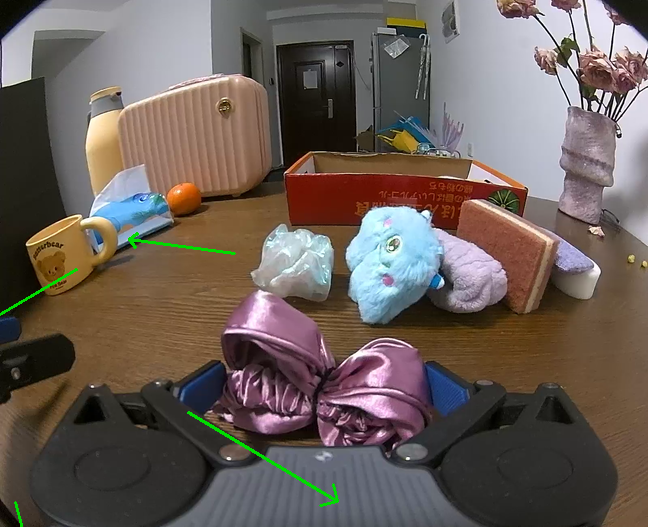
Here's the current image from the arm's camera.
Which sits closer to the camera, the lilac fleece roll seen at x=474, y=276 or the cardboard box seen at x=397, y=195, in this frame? the lilac fleece roll
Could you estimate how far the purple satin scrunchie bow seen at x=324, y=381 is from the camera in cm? 12.3 cm
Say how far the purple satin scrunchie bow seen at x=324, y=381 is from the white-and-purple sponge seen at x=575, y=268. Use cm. 23.8 cm
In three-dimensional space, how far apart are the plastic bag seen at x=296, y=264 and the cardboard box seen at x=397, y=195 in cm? 20.0 cm
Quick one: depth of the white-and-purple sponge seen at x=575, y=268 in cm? 19.5 cm
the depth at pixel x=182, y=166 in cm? 49.4 cm
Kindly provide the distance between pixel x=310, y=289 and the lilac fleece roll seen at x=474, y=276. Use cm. 12.1 cm
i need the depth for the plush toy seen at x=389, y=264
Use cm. 20.0 cm
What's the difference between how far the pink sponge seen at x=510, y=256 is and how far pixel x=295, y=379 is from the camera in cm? 9.6 cm
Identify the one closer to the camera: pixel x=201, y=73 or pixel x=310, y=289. pixel x=310, y=289
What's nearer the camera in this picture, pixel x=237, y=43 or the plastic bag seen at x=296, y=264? the plastic bag seen at x=296, y=264
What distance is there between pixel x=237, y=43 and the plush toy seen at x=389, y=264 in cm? 361.9 cm
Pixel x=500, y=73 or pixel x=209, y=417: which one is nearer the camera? pixel x=209, y=417
